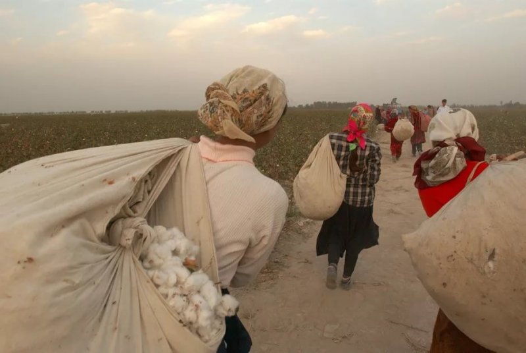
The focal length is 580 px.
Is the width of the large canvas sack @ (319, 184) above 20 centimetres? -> Yes
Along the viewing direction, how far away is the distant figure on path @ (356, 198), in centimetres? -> 458 centimetres
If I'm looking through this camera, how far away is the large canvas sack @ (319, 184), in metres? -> 4.36 metres
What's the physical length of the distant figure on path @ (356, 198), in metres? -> 1.45 metres
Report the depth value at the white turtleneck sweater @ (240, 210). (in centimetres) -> 242 centimetres
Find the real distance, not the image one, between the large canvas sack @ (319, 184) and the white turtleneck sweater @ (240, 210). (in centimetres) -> 202 centimetres
